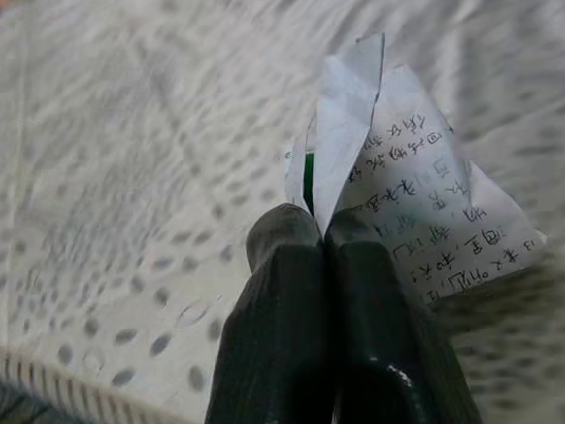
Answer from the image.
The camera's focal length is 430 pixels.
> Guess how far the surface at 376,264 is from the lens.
About 0.069 m
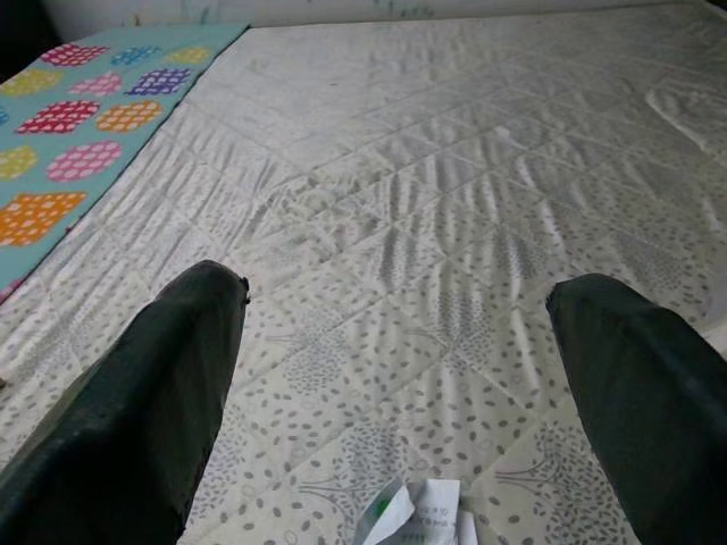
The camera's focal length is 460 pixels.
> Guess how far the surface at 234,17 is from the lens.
About 1.352 m
